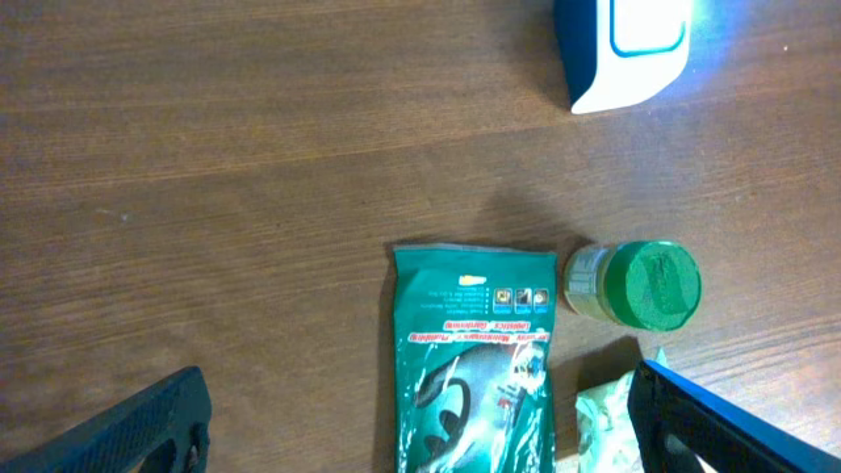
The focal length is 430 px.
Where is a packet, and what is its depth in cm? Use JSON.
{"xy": [475, 297], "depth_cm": 34.0}
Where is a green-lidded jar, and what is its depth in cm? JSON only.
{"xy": [632, 281], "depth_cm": 30.0}
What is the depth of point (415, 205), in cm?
35.3
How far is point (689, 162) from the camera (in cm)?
42.2
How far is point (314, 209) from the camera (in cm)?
33.4
